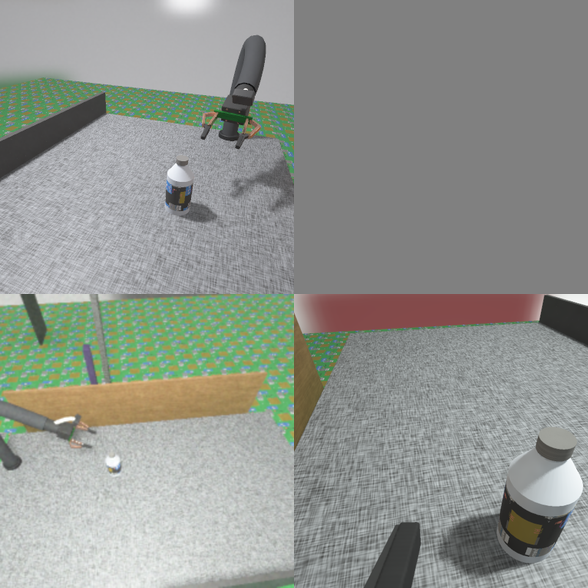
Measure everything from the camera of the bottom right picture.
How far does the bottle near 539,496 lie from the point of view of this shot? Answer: approx. 193 millimeters
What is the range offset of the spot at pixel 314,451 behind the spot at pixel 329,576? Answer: approx. 166 millimeters
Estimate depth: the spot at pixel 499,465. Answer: approx. 378 millimeters
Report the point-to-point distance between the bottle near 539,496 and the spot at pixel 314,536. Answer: approx. 271 millimeters
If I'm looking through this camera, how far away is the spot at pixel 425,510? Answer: approx. 320 millimeters
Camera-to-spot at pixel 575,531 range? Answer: approx. 282 millimeters
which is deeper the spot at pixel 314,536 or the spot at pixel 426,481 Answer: the spot at pixel 426,481
